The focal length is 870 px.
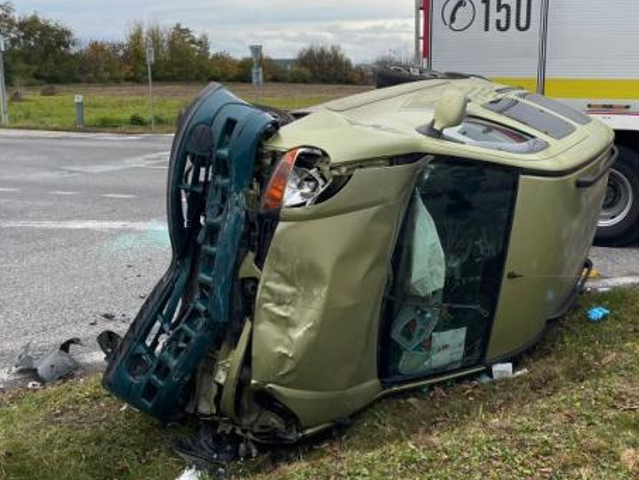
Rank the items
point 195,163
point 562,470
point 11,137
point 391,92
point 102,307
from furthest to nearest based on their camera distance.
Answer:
1. point 11,137
2. point 102,307
3. point 391,92
4. point 195,163
5. point 562,470

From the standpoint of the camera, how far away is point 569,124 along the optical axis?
5.22m

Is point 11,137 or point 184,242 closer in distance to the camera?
point 184,242

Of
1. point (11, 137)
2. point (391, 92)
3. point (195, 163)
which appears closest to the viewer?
point (195, 163)

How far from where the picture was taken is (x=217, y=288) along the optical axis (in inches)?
147

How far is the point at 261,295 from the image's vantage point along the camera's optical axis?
370cm

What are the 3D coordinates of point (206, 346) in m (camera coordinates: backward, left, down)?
(-3.84, 0.48, 0.46)

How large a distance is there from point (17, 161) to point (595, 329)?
43.7ft

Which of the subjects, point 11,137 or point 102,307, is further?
point 11,137

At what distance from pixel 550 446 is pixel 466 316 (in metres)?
0.93

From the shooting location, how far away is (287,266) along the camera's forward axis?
143 inches

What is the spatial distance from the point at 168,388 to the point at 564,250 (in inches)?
87.3

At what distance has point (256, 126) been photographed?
3711 mm

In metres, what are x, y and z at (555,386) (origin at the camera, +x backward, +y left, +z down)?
(-4.43, -1.23, 0.76)

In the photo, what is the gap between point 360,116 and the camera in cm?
454

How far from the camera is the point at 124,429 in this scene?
442 centimetres

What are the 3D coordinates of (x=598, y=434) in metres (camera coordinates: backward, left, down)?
(-3.62, -1.19, 0.83)

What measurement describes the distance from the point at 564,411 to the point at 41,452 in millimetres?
2422

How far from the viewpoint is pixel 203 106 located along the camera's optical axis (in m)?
3.97

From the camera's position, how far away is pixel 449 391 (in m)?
4.41

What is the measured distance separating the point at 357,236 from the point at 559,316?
195cm

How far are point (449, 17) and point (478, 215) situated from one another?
16.7ft

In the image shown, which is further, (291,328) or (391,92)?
(391,92)
